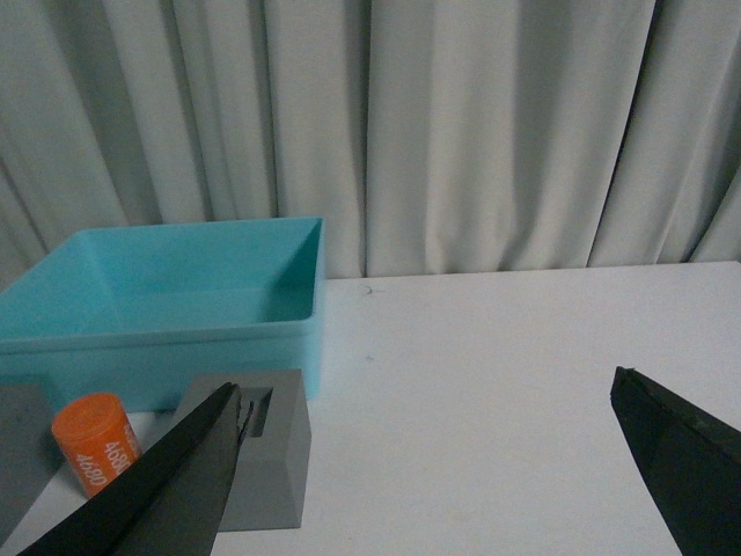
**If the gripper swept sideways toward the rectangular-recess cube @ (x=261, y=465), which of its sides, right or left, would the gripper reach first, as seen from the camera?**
Right

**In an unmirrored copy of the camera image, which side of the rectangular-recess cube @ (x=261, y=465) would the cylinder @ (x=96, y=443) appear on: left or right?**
Left

